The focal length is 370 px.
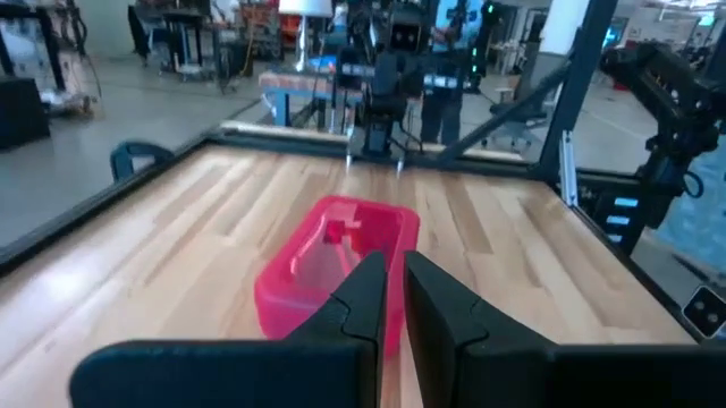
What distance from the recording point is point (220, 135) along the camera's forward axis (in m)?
0.799

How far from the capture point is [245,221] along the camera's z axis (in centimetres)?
52.3

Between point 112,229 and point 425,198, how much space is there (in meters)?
0.467

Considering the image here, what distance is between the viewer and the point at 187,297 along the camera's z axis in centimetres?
37.7

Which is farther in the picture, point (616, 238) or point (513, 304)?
point (616, 238)

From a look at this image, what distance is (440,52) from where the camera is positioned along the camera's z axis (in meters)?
0.540

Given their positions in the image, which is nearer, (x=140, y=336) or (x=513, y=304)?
(x=140, y=336)

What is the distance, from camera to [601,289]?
0.446m

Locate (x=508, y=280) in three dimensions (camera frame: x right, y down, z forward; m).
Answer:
(0.176, 0.090, 0.450)

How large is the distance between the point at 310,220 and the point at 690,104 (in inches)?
30.02

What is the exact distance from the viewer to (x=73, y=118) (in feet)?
10.818

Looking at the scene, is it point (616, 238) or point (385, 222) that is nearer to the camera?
point (385, 222)

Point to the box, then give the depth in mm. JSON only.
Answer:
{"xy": [329, 266], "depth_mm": 426}

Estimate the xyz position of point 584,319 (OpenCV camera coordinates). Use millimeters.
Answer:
(240, 122, 397)

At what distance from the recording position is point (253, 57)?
14.974 feet

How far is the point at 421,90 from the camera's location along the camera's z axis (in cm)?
54.7

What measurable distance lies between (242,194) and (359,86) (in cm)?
25.4

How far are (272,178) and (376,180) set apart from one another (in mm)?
189
